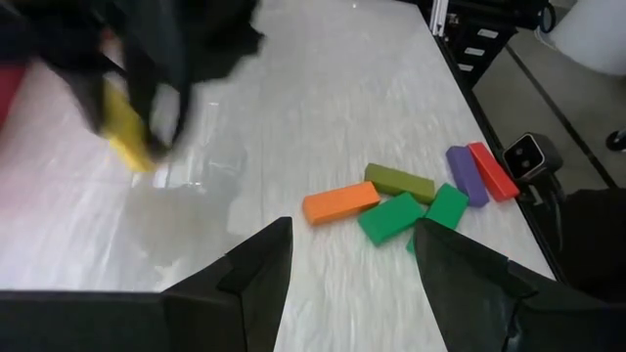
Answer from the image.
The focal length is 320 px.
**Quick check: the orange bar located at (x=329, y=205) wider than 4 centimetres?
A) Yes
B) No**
B

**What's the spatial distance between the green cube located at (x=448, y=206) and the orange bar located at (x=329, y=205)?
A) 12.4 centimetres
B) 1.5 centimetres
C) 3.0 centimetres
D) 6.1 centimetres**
A

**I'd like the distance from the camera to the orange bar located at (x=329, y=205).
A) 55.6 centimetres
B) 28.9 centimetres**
B

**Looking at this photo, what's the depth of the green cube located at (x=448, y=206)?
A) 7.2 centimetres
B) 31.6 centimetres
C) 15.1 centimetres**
B

